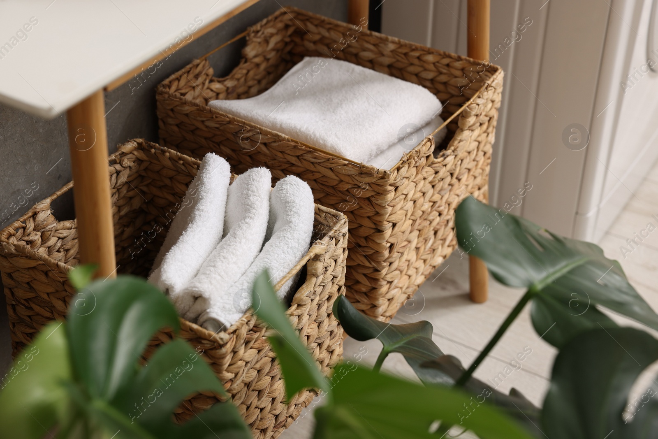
The camera sees the green monstera leaf located at column 114, row 331 at a depth of seventy-three centimetres.
The range offset of the white terry towel located at column 338, row 108 beyond the wooden shelf leg located at column 91, row 184 is thirty-seven centimetres.
In the real scene, the green monstera leaf located at column 114, row 331 and the white terry towel located at column 338, row 108 are separated by sixty centimetres, point to point.
